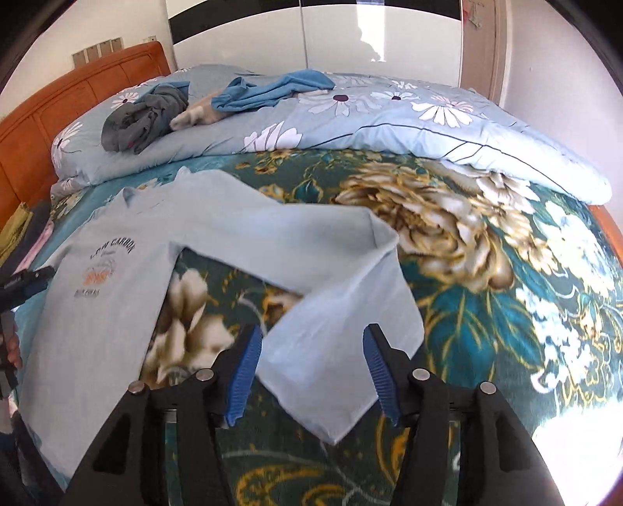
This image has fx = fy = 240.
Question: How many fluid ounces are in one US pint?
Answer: 16 fluid ounces

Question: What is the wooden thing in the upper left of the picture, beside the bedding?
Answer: It is the wooden headboard of a bed.

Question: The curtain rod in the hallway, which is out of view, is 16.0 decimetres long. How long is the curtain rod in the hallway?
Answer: 16.0 decimetres

Question: The pale blue daisy-print duvet at pixel (389, 121) and the shirt at pixel (117, 296): distance? Measure in centimeters. Number only.
Answer: 46

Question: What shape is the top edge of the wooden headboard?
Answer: Gently curved, like an arch

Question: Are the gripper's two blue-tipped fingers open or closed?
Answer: Open

